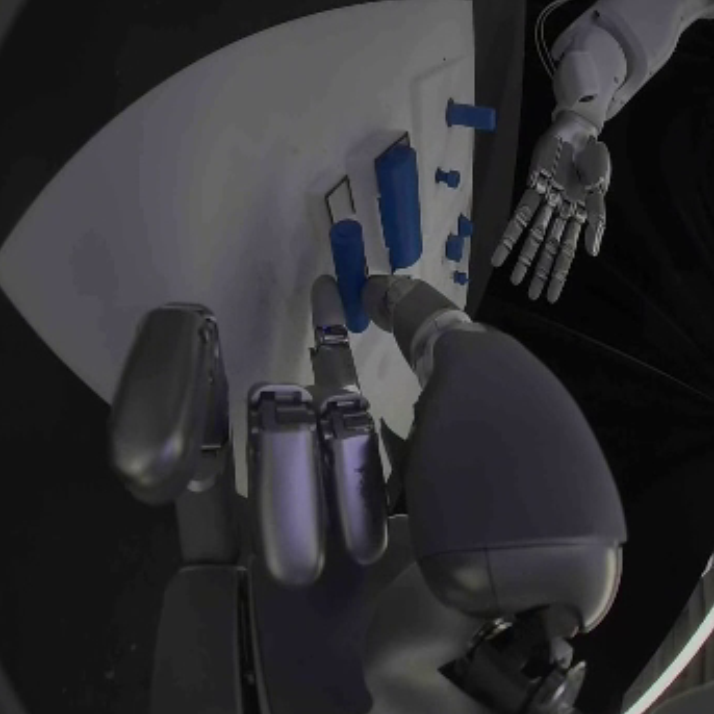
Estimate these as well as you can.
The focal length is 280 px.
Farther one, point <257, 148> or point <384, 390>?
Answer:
point <384, 390>
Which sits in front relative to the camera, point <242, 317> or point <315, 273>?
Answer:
point <242, 317>
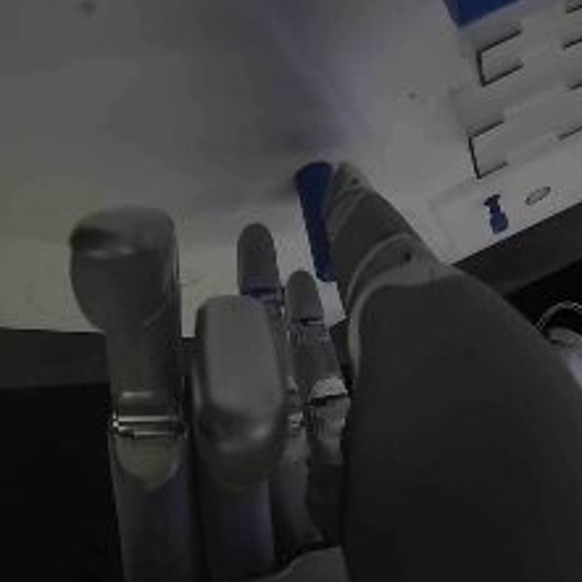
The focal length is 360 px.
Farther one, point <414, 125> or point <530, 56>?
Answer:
point <414, 125>
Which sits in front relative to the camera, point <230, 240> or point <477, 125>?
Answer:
point <477, 125>
